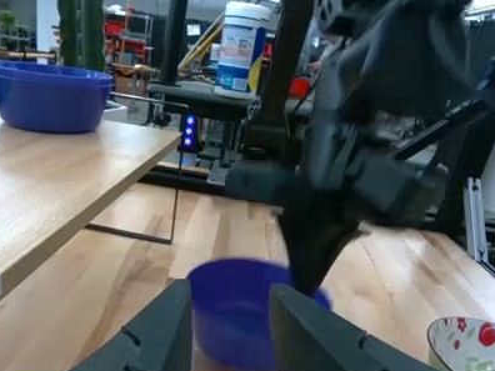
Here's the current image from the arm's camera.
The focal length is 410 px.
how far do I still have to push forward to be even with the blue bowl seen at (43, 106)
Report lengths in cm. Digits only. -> 30
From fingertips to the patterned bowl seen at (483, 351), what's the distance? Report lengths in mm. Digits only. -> 326
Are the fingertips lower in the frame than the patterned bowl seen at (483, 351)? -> Nope
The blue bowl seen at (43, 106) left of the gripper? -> Yep
